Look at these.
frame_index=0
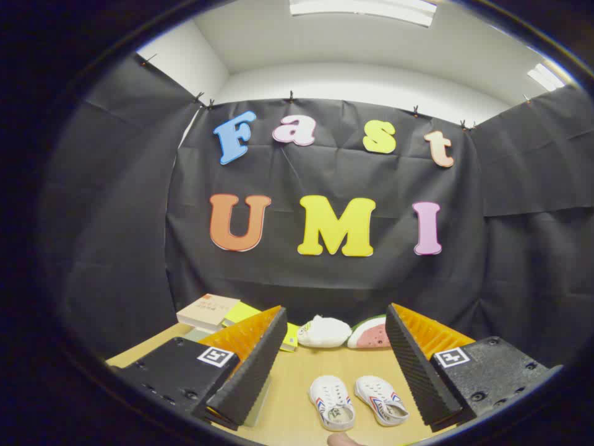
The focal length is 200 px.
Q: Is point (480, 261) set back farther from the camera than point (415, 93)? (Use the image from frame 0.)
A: No.
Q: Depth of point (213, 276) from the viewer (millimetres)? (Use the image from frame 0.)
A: About 883 millimetres.
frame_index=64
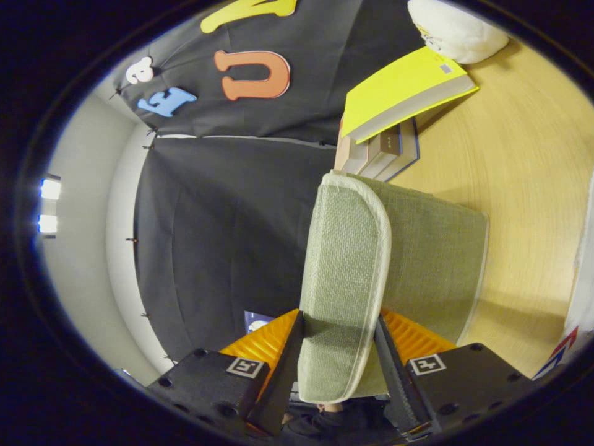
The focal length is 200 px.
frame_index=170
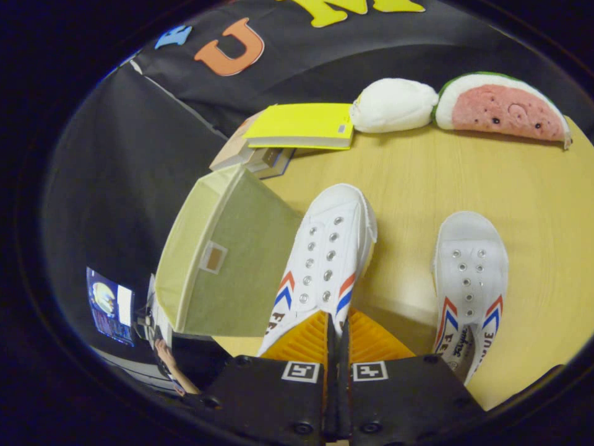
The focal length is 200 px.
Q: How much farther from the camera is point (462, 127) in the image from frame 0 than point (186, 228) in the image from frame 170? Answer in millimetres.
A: 440 millimetres.
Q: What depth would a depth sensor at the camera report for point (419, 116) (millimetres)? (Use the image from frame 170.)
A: About 261 millimetres.
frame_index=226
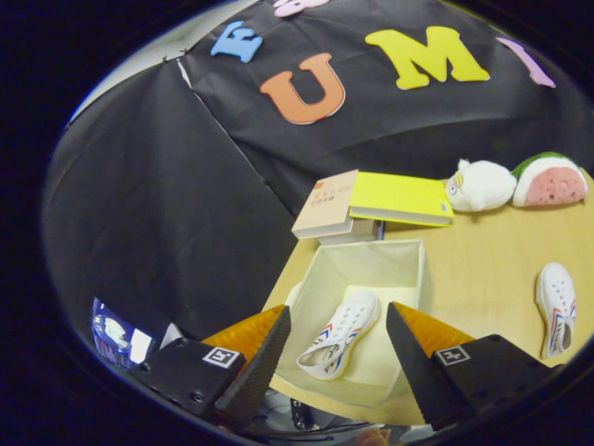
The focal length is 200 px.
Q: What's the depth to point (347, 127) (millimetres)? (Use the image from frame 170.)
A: About 390 millimetres.
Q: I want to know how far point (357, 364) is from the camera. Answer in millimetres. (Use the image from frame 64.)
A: About 105 millimetres.
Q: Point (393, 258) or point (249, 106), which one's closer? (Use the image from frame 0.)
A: Point (393, 258).
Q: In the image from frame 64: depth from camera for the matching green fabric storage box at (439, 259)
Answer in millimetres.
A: About 126 millimetres.
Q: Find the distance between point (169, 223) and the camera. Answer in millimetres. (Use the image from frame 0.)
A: About 905 millimetres.
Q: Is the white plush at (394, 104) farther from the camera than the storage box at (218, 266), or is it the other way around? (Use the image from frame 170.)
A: The white plush.
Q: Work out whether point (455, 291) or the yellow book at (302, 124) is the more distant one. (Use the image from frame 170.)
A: The yellow book at (302, 124).
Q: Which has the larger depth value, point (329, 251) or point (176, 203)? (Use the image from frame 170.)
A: Point (176, 203).
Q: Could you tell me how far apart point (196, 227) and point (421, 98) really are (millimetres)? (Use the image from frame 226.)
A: About 969 millimetres.
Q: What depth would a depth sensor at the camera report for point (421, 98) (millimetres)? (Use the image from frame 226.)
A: About 399 millimetres.
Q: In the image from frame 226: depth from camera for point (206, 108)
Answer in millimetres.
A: About 715 millimetres.
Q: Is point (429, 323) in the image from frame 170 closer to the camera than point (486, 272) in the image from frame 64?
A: No.
